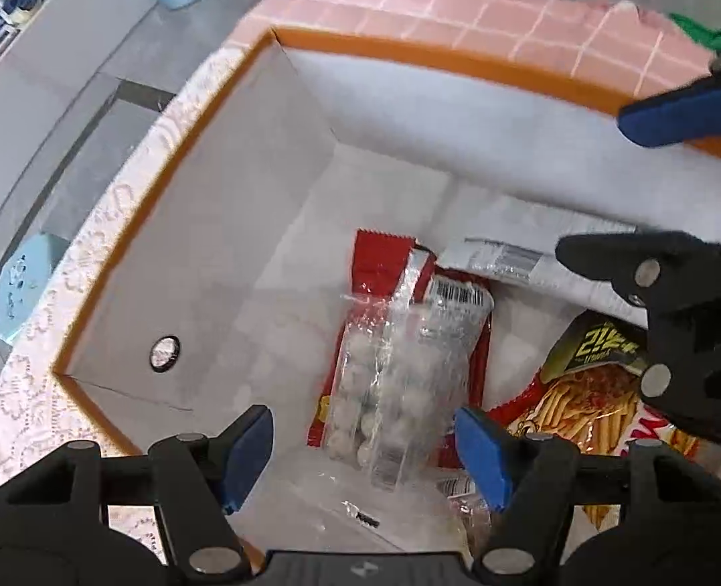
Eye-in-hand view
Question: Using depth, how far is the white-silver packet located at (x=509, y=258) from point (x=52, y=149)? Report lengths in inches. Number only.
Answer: 58.8

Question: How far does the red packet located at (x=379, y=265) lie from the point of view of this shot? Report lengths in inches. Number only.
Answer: 10.5

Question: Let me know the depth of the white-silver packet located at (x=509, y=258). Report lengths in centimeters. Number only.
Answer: 23.9

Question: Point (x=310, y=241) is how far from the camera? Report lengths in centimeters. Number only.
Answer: 31.2

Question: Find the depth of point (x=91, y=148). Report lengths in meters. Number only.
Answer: 1.182

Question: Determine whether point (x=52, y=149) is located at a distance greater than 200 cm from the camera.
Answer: No

